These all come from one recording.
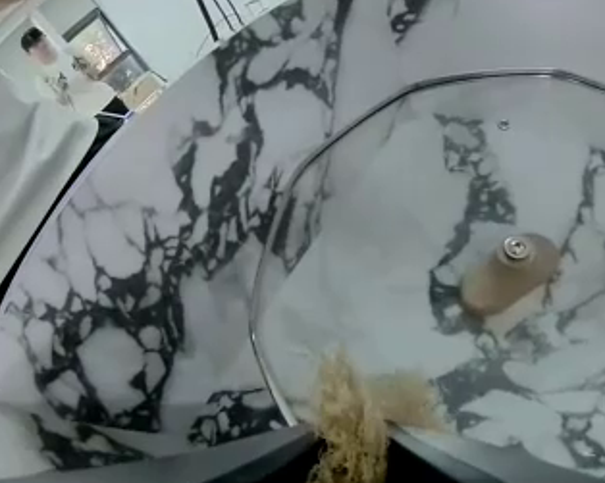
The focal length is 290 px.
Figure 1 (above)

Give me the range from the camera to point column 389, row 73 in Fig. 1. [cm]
26.0 cm

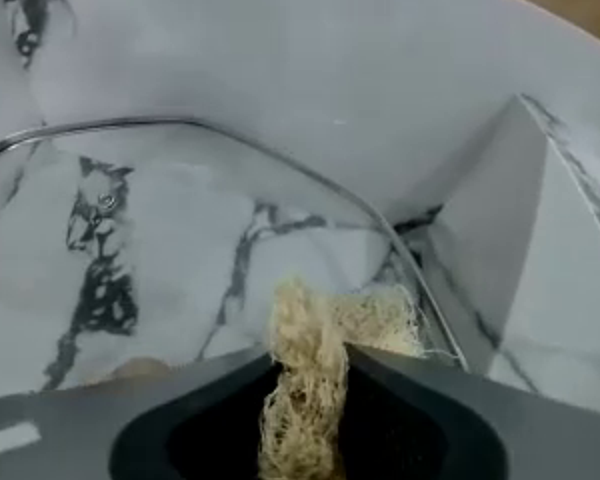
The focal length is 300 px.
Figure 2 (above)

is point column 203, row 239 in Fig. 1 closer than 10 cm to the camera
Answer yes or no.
no

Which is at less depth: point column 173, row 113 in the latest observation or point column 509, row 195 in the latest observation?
point column 509, row 195 in the latest observation

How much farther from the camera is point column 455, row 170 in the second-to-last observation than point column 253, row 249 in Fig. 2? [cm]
3.1 cm

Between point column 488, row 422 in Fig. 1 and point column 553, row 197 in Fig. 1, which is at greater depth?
point column 553, row 197 in Fig. 1

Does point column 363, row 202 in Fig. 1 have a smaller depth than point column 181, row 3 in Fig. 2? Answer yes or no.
no

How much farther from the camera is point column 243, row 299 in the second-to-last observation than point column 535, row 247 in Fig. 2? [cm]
12.4 cm

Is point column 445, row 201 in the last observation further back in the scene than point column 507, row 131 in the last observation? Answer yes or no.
yes

